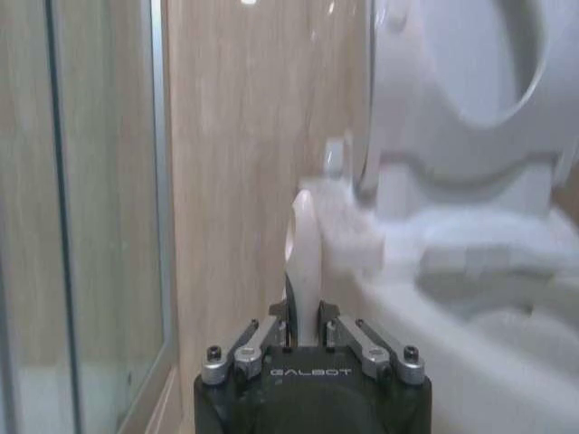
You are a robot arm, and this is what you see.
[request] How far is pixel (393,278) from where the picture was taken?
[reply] 0.444 m
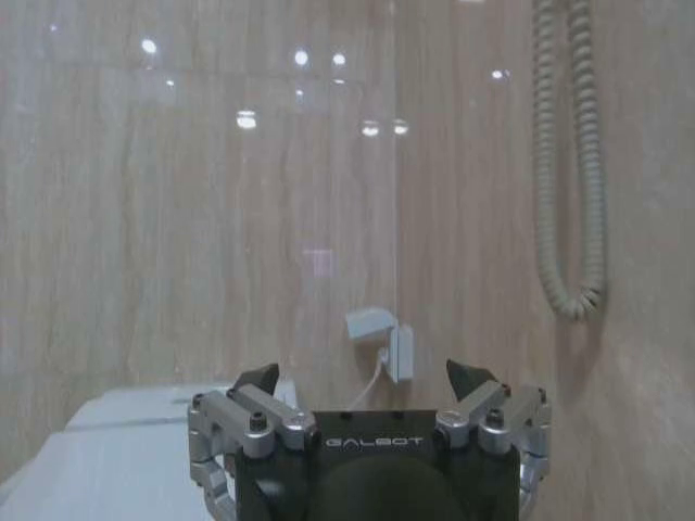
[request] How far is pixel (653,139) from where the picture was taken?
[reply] 0.254 m
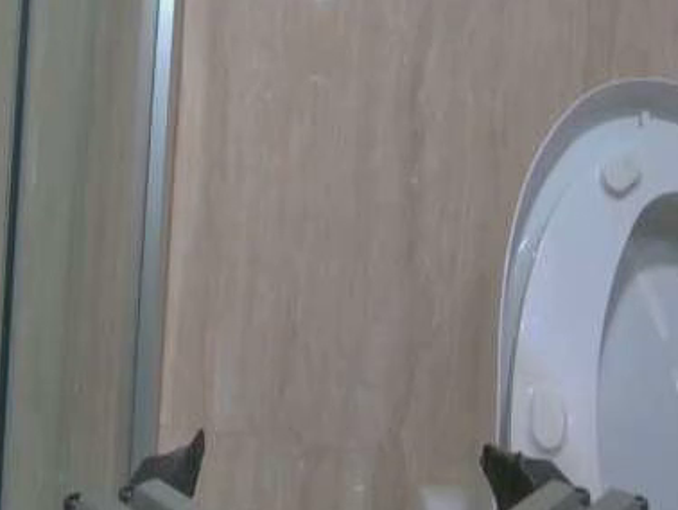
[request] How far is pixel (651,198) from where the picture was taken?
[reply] 0.588 m
